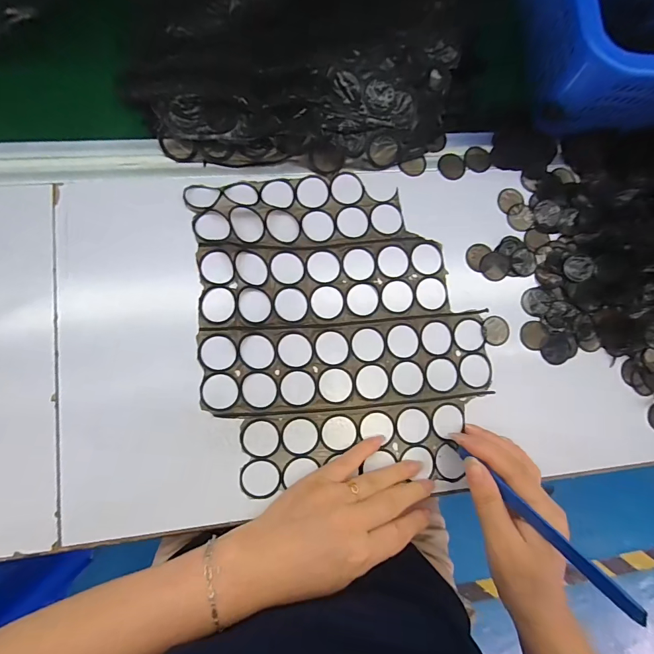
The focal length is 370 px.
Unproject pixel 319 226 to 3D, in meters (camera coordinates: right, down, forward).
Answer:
(-0.007, -0.093, 0.345)

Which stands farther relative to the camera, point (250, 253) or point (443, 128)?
point (443, 128)

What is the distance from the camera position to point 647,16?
42.7 cm

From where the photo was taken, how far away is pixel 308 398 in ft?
1.071

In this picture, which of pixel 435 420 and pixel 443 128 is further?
pixel 443 128

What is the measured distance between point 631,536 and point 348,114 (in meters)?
1.423

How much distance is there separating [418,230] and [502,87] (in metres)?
0.185

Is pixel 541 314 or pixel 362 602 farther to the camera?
pixel 541 314

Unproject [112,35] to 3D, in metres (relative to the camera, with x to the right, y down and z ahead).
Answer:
(-0.215, -0.293, 0.374)

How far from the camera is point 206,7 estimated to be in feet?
1.126

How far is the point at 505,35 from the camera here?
0.380m

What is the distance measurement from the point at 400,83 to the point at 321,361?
10.26 inches

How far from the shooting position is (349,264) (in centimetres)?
34.4

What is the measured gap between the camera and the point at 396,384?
0.335 m

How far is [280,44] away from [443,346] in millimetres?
310

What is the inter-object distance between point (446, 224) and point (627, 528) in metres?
1.273

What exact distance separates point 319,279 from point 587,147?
0.305 metres

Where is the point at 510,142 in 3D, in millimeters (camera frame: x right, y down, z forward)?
(187, -187, 378)

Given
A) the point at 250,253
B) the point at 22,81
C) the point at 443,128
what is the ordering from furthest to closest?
the point at 22,81 > the point at 443,128 > the point at 250,253

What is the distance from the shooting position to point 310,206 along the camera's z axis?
1.139 ft

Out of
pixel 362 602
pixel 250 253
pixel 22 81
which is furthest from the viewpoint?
pixel 22 81

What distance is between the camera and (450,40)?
1.121 feet

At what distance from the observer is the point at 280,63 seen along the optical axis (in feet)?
1.075
